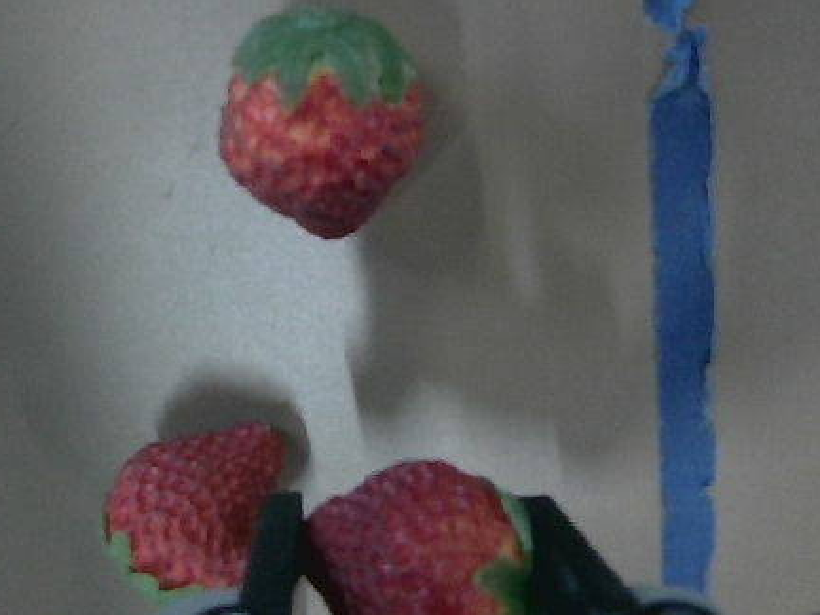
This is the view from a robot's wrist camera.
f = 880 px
gripper-frame in-plane fingertip move to the strawberry @ (323, 122) - Left: 0.015 m, up: 0.076 m.
